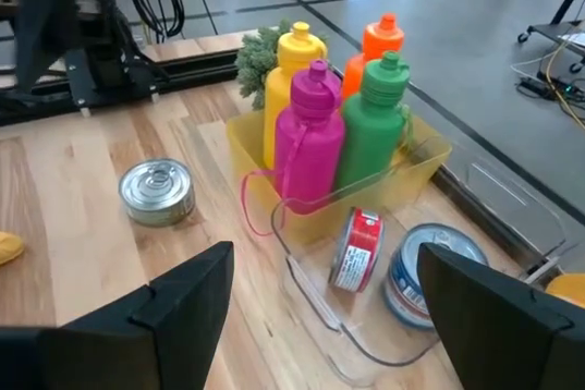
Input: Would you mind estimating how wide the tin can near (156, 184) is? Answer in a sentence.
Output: From the image, the width of the tin can near (156, 184) is estimated at 80 mm.
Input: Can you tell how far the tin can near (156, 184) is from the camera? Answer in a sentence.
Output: From the lens, the tin can near (156, 184) is about 423 mm away.
